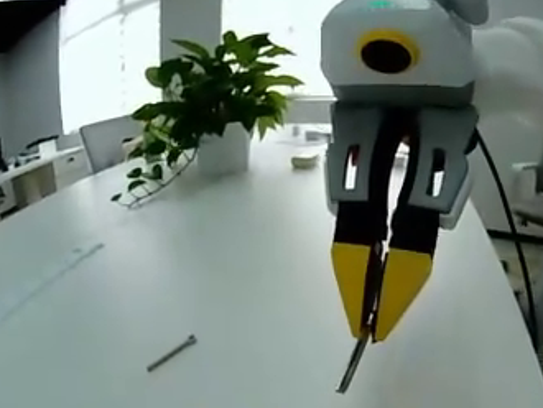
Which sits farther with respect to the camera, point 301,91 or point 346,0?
point 301,91

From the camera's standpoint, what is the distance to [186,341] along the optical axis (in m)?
0.27

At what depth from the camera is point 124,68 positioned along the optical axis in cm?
308.9

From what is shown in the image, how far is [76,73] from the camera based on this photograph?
11.059 ft

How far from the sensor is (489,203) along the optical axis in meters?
2.05

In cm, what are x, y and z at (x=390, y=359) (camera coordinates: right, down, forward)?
(8.8, 11.5, 23.0)

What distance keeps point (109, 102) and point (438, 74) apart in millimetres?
3765

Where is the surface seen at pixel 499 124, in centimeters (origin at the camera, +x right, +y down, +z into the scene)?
(144.2, -59.6, 190.0)

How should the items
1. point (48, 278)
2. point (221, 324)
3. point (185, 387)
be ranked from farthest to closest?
point (48, 278) > point (221, 324) > point (185, 387)

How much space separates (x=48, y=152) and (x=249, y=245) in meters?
3.70

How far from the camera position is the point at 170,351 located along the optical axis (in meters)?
0.27

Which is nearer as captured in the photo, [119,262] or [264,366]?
[264,366]

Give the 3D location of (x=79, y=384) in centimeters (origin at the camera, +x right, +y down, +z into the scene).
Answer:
(-16.8, 13.6, 23.0)

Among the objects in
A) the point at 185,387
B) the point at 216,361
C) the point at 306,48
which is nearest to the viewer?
the point at 185,387

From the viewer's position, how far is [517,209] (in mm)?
1307

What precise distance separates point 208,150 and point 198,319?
56.1 cm

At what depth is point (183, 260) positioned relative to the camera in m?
0.43

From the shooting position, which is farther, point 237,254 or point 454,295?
point 237,254

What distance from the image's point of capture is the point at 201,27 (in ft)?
8.41

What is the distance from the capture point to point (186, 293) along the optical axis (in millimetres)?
353

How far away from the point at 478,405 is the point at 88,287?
426mm

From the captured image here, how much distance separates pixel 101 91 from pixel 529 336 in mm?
3933

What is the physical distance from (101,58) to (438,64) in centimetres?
391.0
